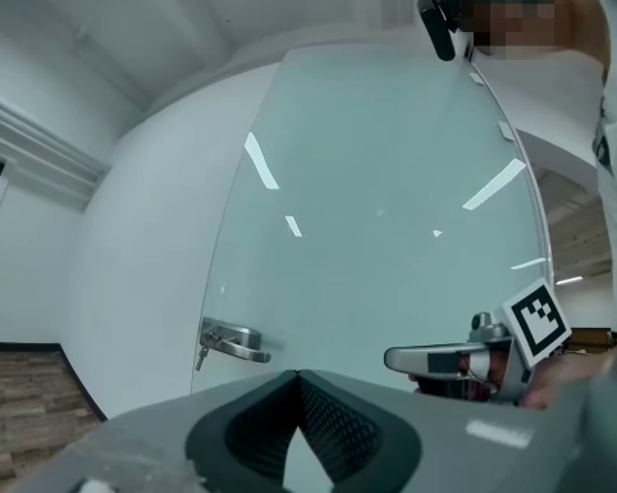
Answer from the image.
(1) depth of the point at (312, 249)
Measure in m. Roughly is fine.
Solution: The depth is 0.46 m.
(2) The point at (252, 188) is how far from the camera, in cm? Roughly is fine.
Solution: It's about 53 cm away.
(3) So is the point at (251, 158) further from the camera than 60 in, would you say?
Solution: no
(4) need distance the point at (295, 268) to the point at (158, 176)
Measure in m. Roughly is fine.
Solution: ~0.99 m
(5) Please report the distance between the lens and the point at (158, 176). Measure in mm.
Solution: I'd say 860 mm.
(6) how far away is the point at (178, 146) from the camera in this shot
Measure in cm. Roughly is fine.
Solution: I'd estimate 89 cm.
